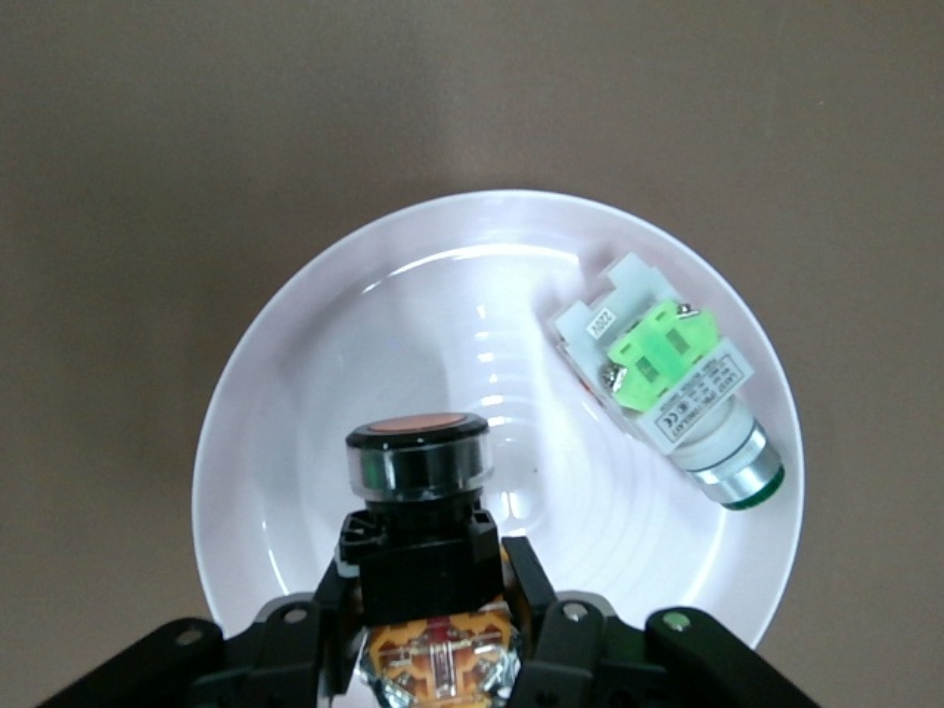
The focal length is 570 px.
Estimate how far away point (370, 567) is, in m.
0.13
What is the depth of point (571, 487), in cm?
18.9
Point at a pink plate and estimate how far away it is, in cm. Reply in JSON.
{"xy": [282, 441], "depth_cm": 17.4}
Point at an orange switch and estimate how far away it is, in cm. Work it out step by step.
Pixel: (416, 496)
Edge pixels: (356, 575), (502, 554)
Apparent span = √((502 - 356)² + (575 - 554)²) = 148 px
Physical span ≈ 3.4 cm
Depth = focal length × physical span / apparent span = 570 × 3.4 / 148 = 13.1 cm
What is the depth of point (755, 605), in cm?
18.5
